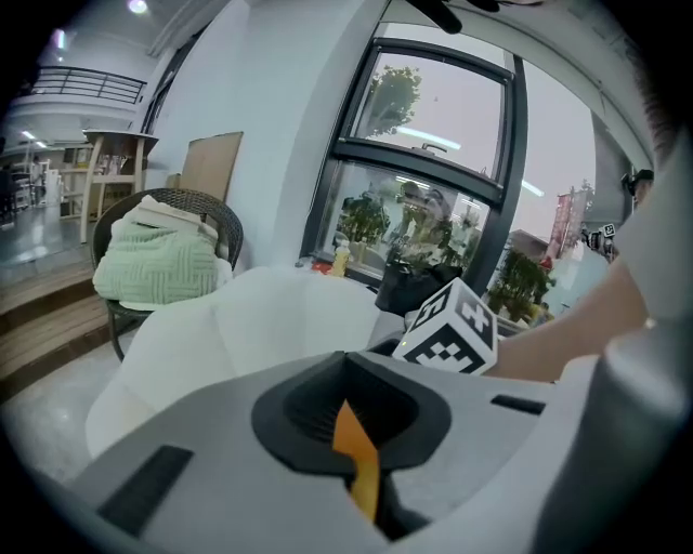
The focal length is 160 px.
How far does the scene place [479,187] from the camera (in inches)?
23.29

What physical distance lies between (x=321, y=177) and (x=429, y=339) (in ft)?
2.82

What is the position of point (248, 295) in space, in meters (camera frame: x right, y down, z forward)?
(-0.228, 0.054, 0.356)

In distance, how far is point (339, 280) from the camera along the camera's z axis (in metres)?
0.49

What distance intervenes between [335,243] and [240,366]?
0.81 meters

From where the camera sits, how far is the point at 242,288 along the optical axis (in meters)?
0.36

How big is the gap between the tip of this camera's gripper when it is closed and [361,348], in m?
0.37

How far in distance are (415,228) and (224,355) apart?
94.3 cm

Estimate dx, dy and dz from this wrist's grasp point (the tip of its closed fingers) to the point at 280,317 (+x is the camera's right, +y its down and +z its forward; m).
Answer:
(-0.165, 0.056, 0.274)

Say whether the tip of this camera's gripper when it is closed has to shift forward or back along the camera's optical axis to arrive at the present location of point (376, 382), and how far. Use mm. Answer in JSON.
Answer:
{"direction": "back", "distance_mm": 42}

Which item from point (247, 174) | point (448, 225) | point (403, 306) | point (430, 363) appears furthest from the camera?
point (448, 225)

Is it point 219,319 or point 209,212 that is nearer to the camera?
point 219,319

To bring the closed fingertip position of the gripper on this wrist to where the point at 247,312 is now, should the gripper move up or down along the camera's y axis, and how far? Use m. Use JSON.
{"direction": "down", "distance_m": 0.038}

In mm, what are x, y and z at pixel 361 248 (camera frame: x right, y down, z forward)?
(98, -148, 953)

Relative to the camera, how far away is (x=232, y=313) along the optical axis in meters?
0.33

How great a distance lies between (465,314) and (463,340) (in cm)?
2.0

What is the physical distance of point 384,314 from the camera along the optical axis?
0.50 metres

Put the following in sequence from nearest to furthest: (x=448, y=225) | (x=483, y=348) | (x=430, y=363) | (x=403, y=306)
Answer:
(x=483, y=348) < (x=430, y=363) < (x=403, y=306) < (x=448, y=225)

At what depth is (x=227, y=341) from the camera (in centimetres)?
31.4

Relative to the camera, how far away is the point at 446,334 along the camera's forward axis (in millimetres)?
110

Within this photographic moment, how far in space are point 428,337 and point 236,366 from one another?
40.7 cm

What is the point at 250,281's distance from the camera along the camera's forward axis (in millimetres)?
374

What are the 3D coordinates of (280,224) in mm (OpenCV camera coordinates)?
(-264, -204, 643)

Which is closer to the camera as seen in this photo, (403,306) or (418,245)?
(403,306)

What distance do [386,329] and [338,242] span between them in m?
0.64

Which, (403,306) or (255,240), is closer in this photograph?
(403,306)

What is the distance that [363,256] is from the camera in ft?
3.15
